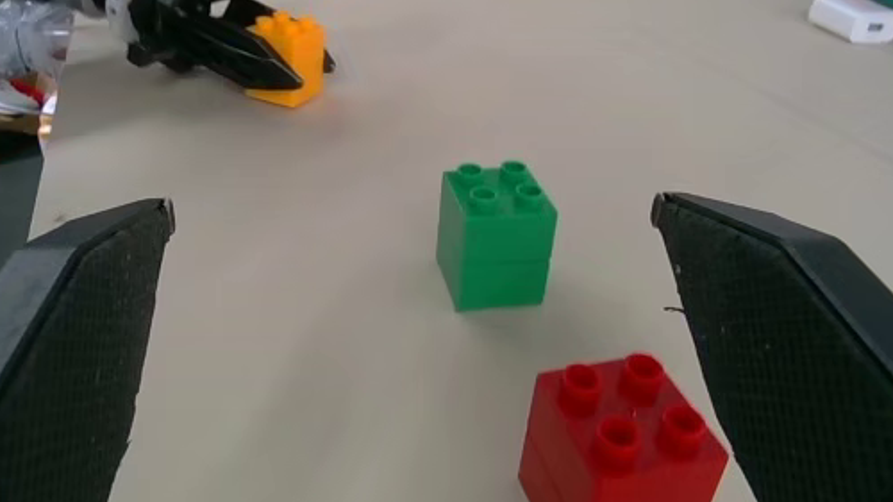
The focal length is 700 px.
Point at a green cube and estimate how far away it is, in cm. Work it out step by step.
Position in the image: (495, 213)
Endpoints: (496, 168), (496, 306)
Size in the image = 306 - 168 = 138 px
Real size: about 4.8 cm
Depth = focal length * real size / size in the image = 700 * 4.8 / 138 = 24.3 cm
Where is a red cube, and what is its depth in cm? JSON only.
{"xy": [622, 463], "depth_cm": 14.4}
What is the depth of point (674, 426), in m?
0.149
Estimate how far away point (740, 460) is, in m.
0.082
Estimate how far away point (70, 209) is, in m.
0.290
